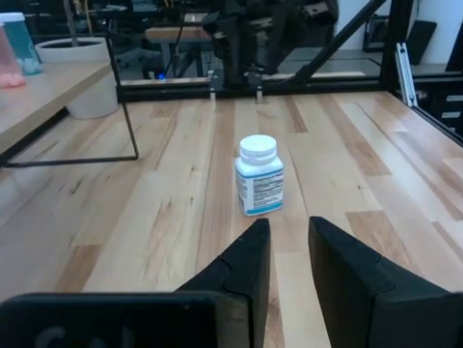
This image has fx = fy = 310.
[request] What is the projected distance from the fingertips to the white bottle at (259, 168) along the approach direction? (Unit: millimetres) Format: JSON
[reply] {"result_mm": 219}
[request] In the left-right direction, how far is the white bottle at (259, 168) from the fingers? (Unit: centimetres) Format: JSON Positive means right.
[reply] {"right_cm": -1.0}
